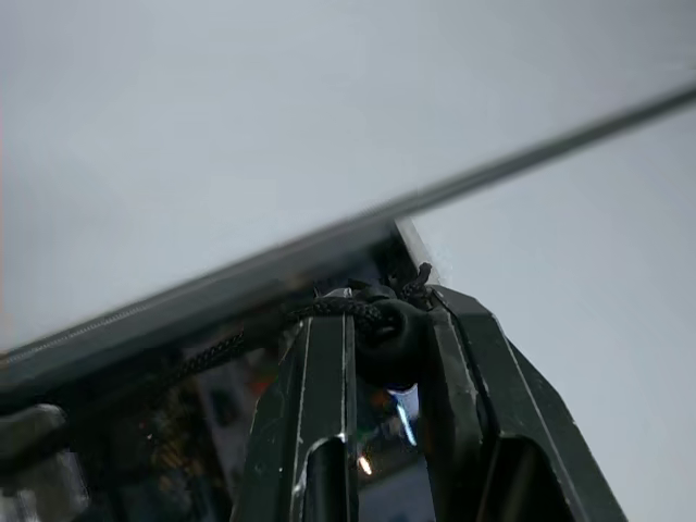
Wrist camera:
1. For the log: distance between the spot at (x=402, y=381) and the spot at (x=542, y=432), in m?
Somewhere around 0.03m.
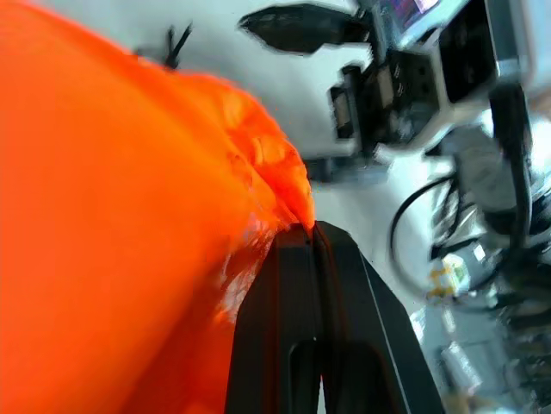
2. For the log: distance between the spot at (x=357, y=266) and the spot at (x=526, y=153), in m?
Somewhere around 0.14m.
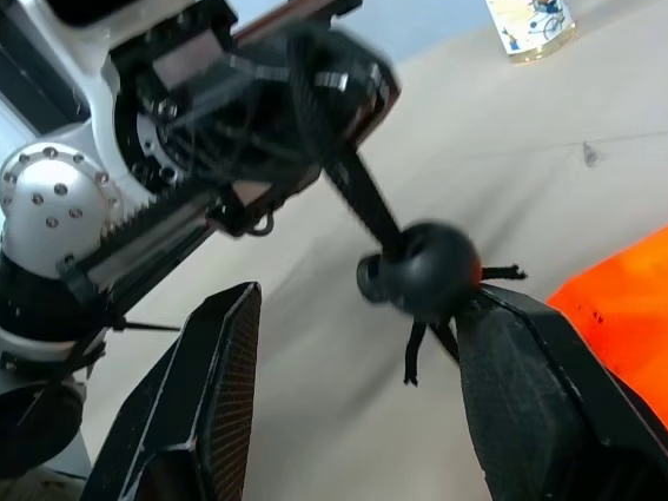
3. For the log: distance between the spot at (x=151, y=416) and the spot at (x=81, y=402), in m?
Somewhere around 0.27m.
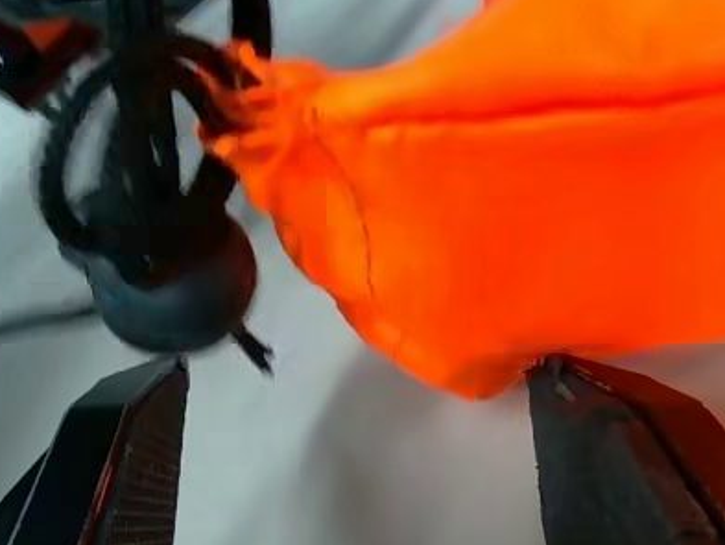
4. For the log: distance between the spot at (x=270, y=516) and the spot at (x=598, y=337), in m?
Somewhere around 0.06m.
